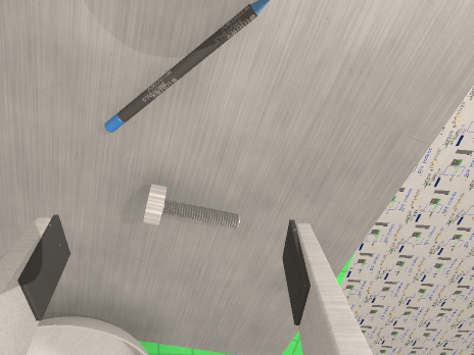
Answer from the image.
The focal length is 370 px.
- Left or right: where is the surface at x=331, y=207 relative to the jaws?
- Looks like right.
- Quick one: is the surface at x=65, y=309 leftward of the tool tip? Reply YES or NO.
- YES
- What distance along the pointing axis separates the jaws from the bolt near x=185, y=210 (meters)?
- Estimated 0.130 m.
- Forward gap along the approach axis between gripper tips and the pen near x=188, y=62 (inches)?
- 5.6 in.
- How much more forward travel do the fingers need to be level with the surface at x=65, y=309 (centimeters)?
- Something like 14.6 cm.
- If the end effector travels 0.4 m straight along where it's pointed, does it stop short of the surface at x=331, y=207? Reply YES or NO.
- NO
